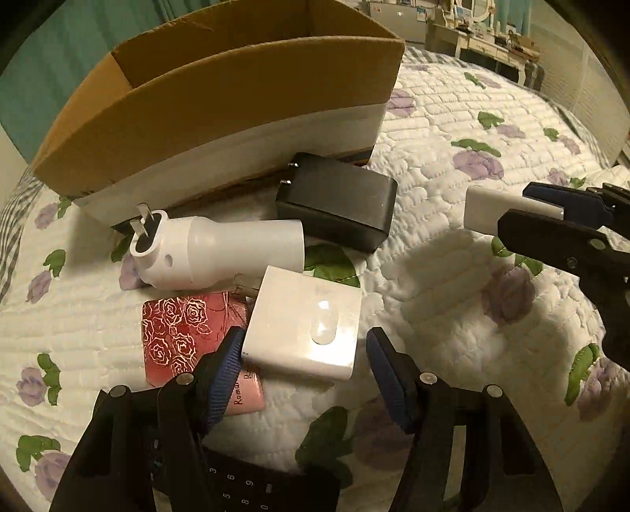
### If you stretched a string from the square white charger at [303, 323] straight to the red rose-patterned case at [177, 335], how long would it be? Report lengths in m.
0.071m

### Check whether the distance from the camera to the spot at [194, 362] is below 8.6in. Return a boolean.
True

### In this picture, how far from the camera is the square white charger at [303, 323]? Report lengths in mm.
105mm

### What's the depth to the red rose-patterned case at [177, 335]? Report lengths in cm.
11.6cm

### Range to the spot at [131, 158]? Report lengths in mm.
90mm

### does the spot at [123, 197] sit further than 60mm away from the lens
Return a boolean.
True

